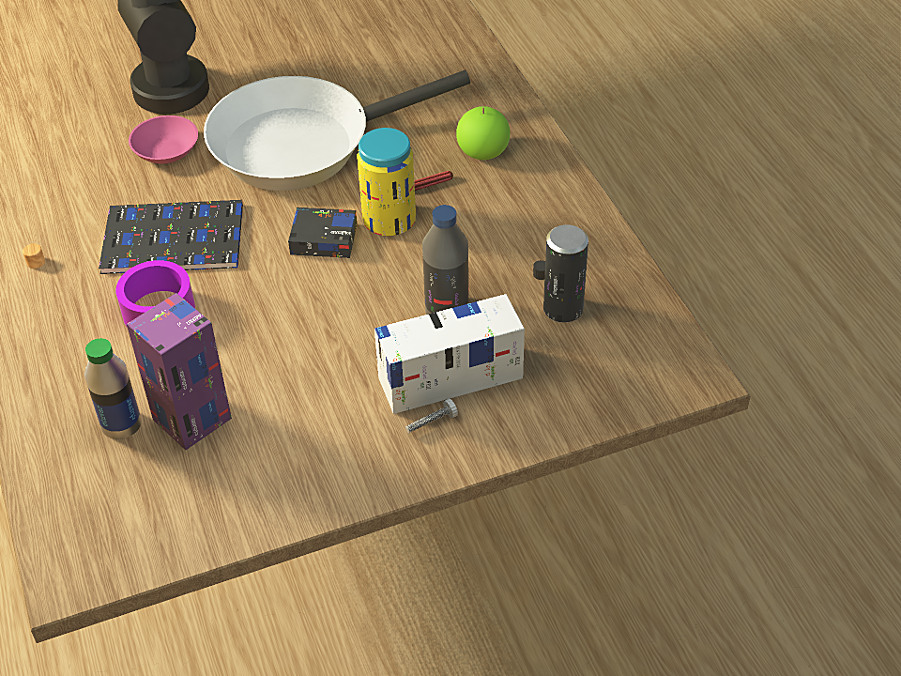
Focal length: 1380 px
[request] Looking at this photo, what's the depth of the can at pixel (x=565, y=273)?
[reply] Roughly 1.75 m.
[request] Can you measure the box at pixel (x=450, y=353) to the spot at pixel (x=815, y=389)?
[reply] Roughly 1.26 m.
[request] The bolt at pixel (x=424, y=421) is how far from the camera?
[reply] Roughly 1.70 m.
[request] Check whether the distance from the camera to the spot at pixel (x=621, y=315) is below 4.5 m.
[reply] Yes.
